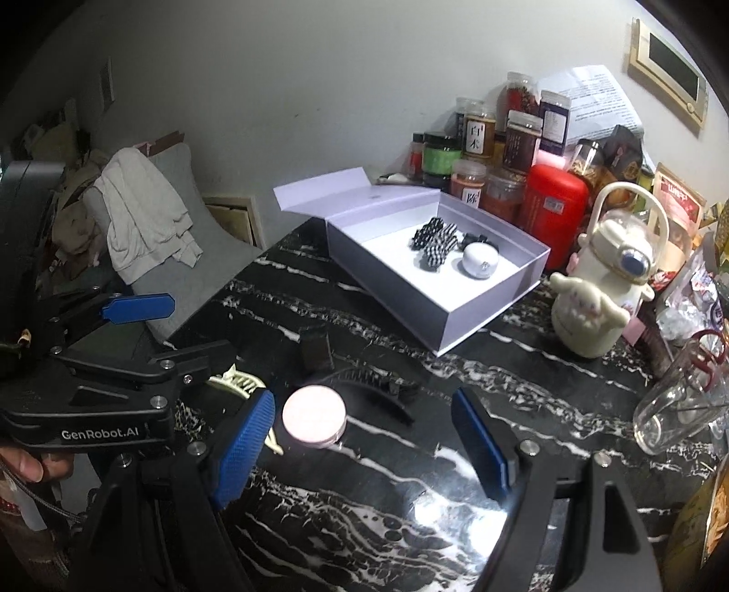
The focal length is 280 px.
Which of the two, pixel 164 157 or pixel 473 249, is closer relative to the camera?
pixel 473 249

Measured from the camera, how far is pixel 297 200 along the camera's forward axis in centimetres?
54.6

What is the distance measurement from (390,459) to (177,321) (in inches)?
29.70

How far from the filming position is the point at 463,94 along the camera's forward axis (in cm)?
42.3

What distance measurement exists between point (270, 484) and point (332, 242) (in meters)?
0.31

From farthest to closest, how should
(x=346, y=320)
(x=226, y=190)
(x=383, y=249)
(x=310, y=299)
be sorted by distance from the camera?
1. (x=226, y=190)
2. (x=383, y=249)
3. (x=310, y=299)
4. (x=346, y=320)

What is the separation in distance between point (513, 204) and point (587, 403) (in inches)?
12.84

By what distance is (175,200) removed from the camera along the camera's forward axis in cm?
73.9

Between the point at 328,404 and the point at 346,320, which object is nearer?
the point at 328,404

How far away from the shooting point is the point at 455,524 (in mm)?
157

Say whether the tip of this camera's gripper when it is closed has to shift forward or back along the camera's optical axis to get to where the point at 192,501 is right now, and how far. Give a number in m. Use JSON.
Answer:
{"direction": "back", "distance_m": 0.079}

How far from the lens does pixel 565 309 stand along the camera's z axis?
0.775ft

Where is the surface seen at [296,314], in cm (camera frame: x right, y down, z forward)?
(-7.5, -0.1, 32.0)

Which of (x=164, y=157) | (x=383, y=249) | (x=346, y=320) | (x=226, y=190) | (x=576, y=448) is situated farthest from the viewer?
(x=226, y=190)

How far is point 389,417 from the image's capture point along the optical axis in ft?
0.75

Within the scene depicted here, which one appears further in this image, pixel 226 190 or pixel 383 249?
pixel 226 190

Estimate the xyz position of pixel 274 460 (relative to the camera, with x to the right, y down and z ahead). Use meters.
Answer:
(-0.072, 0.119, 0.200)

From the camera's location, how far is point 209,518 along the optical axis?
46mm

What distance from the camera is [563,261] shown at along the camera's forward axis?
0.36 meters

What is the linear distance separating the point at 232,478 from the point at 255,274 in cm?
34.8

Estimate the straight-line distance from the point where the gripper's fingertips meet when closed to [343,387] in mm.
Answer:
125

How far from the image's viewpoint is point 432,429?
0.22 meters

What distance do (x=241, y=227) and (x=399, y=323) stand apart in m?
0.90

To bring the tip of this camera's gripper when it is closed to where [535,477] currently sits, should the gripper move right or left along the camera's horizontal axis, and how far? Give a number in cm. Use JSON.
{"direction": "right", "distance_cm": 4.8}

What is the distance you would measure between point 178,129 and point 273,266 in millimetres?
1051

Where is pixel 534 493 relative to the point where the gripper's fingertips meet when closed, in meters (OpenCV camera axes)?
(0.044, 0.010, -0.077)

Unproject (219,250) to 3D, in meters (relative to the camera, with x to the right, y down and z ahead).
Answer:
(-0.508, -0.232, 0.891)
